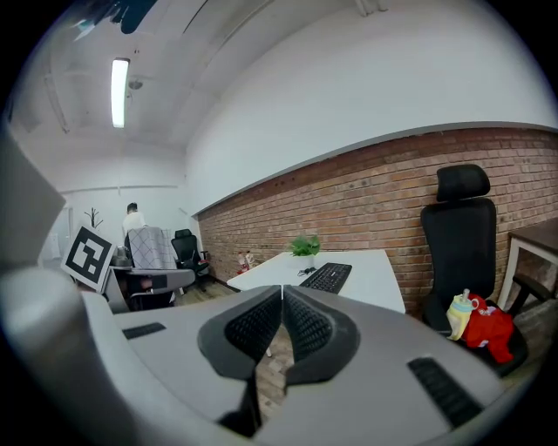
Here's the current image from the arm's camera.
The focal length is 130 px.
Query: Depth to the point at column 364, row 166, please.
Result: 74.4 centimetres
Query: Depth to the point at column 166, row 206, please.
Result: 221.0 centimetres
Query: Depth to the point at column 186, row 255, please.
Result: 215.2 centimetres
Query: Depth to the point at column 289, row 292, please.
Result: 9.7 centimetres
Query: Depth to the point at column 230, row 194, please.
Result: 145.4 centimetres
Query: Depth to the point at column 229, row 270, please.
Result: 192.2 centimetres
